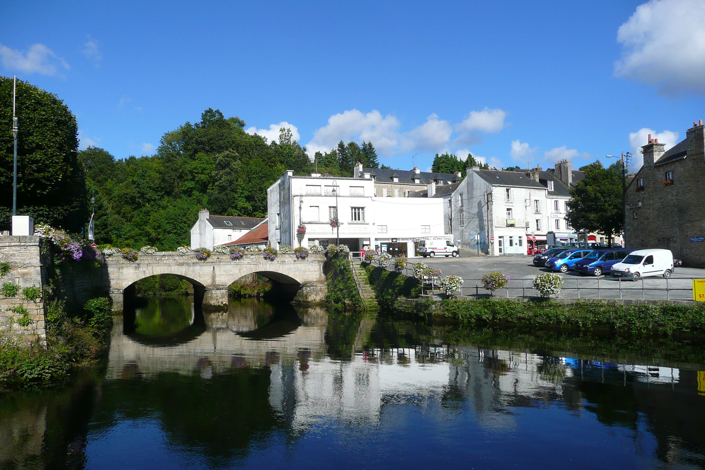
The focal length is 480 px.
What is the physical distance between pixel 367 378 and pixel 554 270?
71.0 ft

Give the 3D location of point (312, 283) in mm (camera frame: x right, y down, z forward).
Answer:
(-3134, 3800, 37656)

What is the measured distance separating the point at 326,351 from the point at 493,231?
3537cm

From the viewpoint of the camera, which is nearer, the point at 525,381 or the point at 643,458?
the point at 643,458

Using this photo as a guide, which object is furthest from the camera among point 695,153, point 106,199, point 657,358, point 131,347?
point 106,199

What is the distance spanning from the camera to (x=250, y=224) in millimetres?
60250

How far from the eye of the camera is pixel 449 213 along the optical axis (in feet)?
192

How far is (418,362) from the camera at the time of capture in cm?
1761

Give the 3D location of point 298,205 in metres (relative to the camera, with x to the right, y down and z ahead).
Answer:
(-5.03, -2.78, 44.84)

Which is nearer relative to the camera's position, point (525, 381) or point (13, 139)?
point (525, 381)

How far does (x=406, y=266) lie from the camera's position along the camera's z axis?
31234mm

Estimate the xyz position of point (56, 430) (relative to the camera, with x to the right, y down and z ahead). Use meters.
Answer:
(-6.81, 4.49, 11.11)

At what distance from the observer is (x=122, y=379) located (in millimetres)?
15977

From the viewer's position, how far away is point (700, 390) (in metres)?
12.9

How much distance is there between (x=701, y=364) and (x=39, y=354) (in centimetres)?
2067

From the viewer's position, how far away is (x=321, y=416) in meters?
11.7

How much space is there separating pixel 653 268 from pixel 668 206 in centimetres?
980

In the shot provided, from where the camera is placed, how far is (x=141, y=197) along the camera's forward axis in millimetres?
69562

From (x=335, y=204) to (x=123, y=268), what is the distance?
19794 mm

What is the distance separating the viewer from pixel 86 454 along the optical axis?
9.77 metres

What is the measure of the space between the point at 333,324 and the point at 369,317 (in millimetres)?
3039

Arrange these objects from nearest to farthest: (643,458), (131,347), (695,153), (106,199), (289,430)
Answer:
1. (643,458)
2. (289,430)
3. (131,347)
4. (695,153)
5. (106,199)

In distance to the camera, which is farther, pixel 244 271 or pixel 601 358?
pixel 244 271
